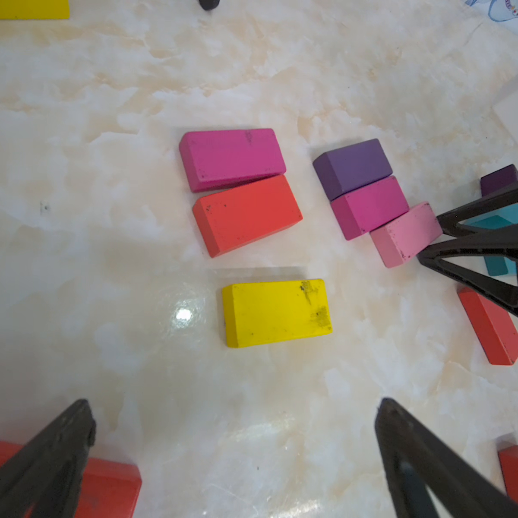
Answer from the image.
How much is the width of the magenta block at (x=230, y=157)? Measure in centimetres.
It's about 3.1 centimeters across.
